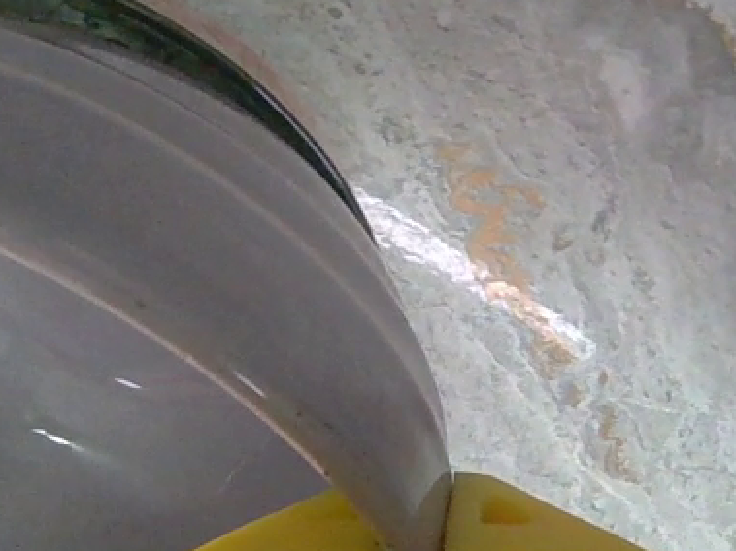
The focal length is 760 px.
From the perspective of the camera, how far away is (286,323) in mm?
71

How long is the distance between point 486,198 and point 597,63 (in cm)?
3.8

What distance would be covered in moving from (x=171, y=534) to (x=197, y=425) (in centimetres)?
2.2

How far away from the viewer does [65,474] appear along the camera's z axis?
0.135 metres

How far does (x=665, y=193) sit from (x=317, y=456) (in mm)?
125

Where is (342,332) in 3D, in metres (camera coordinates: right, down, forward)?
(-0.002, 0.006, 0.076)

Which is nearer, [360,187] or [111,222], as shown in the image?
[111,222]

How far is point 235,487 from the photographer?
130mm

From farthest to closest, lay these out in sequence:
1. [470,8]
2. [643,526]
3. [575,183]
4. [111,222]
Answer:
[643,526] > [575,183] > [470,8] > [111,222]

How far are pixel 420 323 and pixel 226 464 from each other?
7.5cm

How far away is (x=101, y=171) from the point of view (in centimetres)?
6.7

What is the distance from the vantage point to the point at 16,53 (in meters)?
0.072

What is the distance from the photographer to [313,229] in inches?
3.28

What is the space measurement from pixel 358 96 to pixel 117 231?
0.327 ft

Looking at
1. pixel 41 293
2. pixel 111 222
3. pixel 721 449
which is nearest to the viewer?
pixel 111 222

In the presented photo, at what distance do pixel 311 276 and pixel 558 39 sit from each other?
9.4 cm

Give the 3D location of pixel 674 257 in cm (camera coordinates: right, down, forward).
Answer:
(7.2, -0.4, 17.6)

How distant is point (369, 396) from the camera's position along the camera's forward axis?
76 mm

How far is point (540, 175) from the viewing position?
0.165 m

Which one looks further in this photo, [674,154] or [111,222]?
[674,154]

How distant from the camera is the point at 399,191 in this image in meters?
0.169

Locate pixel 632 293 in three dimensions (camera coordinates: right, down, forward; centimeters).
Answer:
(6.4, 0.4, 18.3)
